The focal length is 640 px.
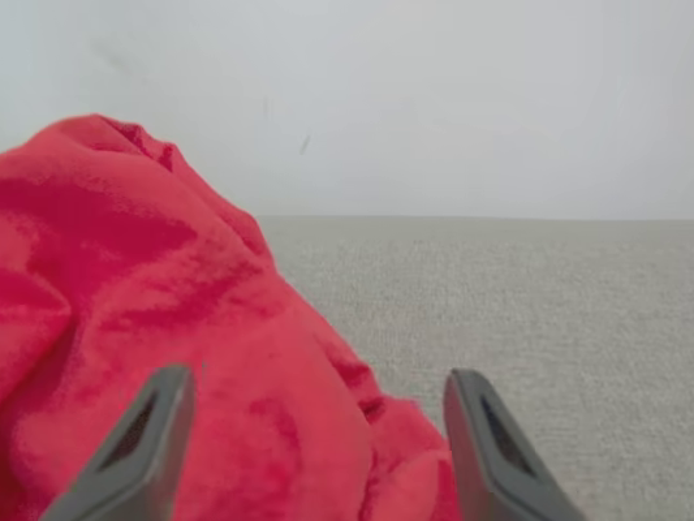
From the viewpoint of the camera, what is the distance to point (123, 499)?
0.07 meters

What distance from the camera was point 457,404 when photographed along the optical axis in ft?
0.33

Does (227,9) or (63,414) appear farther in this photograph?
(227,9)

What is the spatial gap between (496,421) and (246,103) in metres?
0.51

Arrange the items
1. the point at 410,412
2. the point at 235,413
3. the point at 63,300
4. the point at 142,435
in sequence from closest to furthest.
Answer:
the point at 142,435 → the point at 235,413 → the point at 63,300 → the point at 410,412

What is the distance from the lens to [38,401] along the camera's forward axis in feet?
0.51

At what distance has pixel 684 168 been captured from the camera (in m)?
0.57

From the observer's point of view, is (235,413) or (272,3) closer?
(235,413)

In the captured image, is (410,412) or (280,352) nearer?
(280,352)

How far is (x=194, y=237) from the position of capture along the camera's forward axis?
7.15 inches

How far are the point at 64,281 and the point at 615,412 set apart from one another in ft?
0.62

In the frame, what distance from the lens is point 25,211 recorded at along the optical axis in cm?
17.6

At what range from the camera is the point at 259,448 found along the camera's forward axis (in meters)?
0.14

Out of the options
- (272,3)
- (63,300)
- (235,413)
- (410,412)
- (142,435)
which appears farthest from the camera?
(272,3)

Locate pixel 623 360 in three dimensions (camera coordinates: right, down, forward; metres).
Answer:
(0.110, 0.040, 0.259)

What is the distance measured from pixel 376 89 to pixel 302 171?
9.9 cm

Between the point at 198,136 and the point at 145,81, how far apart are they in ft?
0.21

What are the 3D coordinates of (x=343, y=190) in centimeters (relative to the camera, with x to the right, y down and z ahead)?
(-0.6, -6.3, 59.6)

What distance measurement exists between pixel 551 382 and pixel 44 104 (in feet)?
1.68

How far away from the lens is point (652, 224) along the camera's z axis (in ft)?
1.31

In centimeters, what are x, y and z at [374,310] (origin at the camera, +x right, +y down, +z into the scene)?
(1.1, 2.3, 28.7)

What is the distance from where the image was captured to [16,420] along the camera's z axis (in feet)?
0.48

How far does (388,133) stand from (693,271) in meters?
0.30
